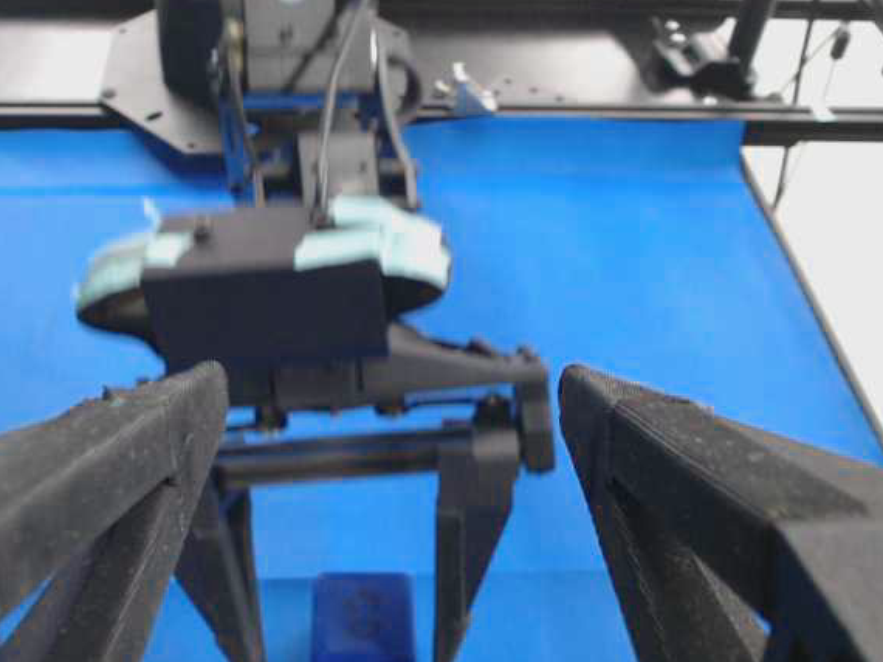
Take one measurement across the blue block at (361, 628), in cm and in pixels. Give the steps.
Actual size ≈ 3.6 cm
Edge pixels: (313, 628), (412, 628)
Size in pixels = 412 - 313 = 99 px
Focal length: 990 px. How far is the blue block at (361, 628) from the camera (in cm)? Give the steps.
Distance from the camera = focal length × actual size / size in pixels = 990 × 3.6 / 99 = 36.0 cm
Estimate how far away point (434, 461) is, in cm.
29.6
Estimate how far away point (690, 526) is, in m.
0.113
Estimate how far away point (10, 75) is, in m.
0.674
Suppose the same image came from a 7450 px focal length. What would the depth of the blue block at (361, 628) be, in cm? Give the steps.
Distance from the camera = focal length × actual size / size in pixels = 7450 × 3.6 / 99 = 270.9 cm
